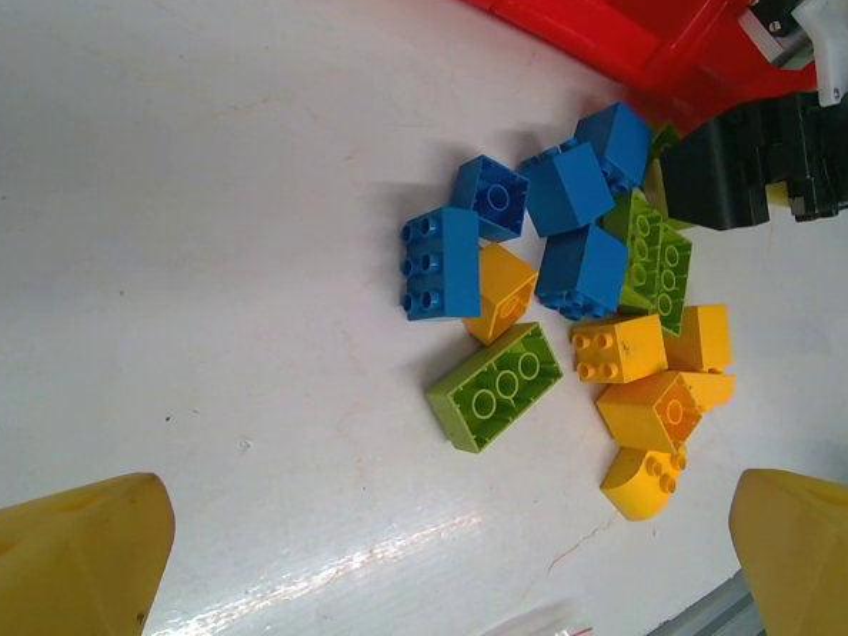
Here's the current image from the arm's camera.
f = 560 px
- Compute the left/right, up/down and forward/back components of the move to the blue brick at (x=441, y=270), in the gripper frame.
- 0.002 m left, 0.024 m down, 0.151 m forward
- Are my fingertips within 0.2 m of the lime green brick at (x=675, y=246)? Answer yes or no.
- No
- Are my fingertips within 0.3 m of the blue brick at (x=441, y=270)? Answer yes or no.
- Yes
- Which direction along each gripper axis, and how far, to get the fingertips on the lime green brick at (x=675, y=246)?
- 0.139 m right, 0.050 m down, 0.249 m forward
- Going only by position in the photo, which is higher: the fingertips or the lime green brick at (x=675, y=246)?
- The lime green brick at (x=675, y=246)
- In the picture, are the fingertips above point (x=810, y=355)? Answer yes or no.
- No
